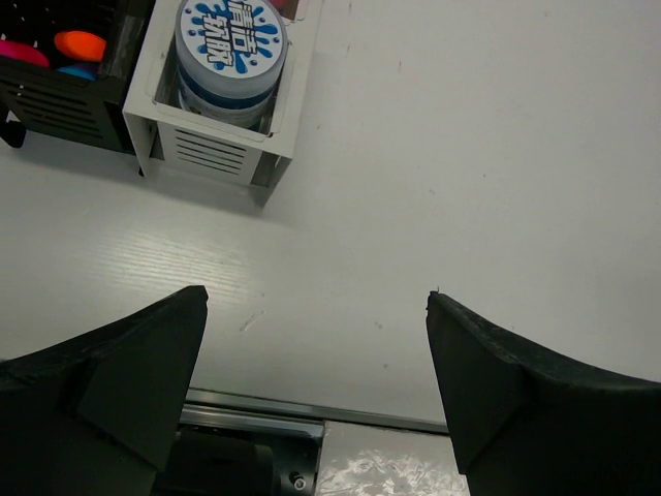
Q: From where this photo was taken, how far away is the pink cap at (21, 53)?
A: roughly 0.248 meters
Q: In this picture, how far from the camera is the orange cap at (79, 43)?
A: roughly 0.247 meters
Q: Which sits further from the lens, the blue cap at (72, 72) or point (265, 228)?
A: point (265, 228)
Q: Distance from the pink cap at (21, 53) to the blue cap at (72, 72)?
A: roughly 0.034 meters
